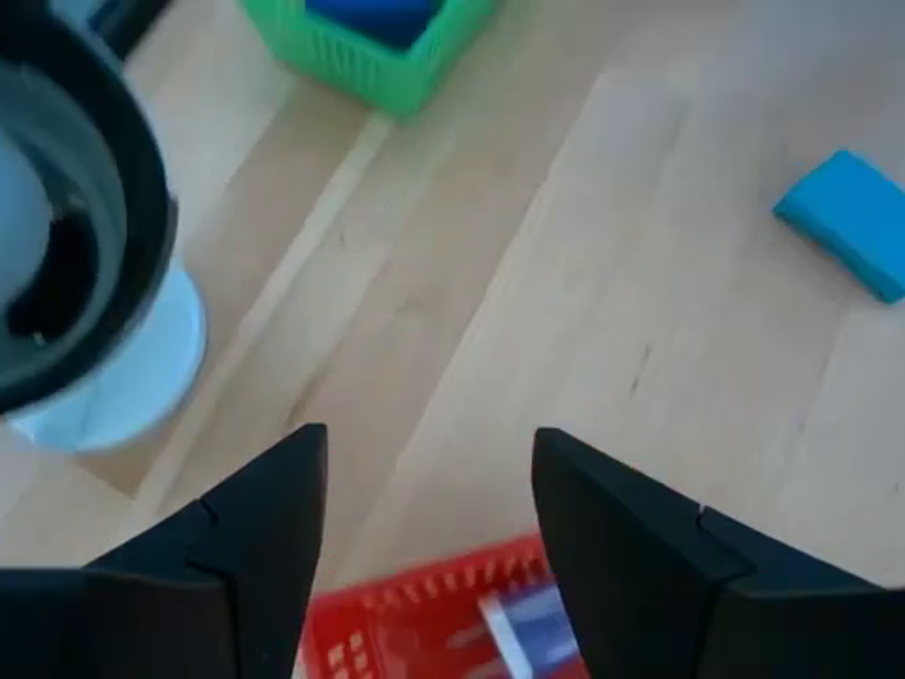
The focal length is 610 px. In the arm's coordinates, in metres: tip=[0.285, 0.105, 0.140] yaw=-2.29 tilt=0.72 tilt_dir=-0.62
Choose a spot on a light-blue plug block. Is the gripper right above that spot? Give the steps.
Light-blue plug block: pixel (845, 206)
Going straight down, the gripper lands at: (431, 525)
Error right in the image ≈ 0.180 m
Error up in the image ≈ 0.124 m
Image right, in the arm's axes = (cos(yaw), sin(yaw)) = (cos(-2.29), sin(-2.29)) = (-0.659, -0.752)
Image up, in the arm's axes = (-sin(yaw), cos(yaw)) = (0.752, -0.659)
Move = error right × image right + error up × image up = 0.180 × (-0.659, -0.752) + 0.124 × (0.752, -0.659) = (-0.025, -0.217) m
Goal = tip + move = (0.285, 0.105) + (-0.025, -0.217) = (0.260, -0.112) m
Length of the move = √((-0.025)² + (-0.217)²) = 0.218 m
Lined up (within 0.02 m)? 0.218 ≥ 0.02, so no
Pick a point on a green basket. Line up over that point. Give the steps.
Green basket: pixel (389, 76)
Going straight down, the gripper lands at: (431, 525)
Error right in the image ≈ -0.011 m
Error up in the image ≈ 0.191 m
Image right, in the arm's axes = (cos(yaw), sin(yaw)) = (cos(-2.29), sin(-2.29)) = (-0.659, -0.752)
Image up, in the arm's axes = (-sin(yaw), cos(yaw)) = (0.752, -0.659)
Move = error right × image right + error up × image up = -0.011 × (-0.659, -0.752) + 0.191 × (0.752, -0.659) = (0.151, -0.118) m
Goal = tip + move = (0.285, 0.105) + (0.151, -0.118) = (0.436, -0.013) m
Length of the move = √(0.151² + (-0.118)²) = 0.192 m
Lined up already (within 0.02 m)? 0.192 ≥ 0.02, so no
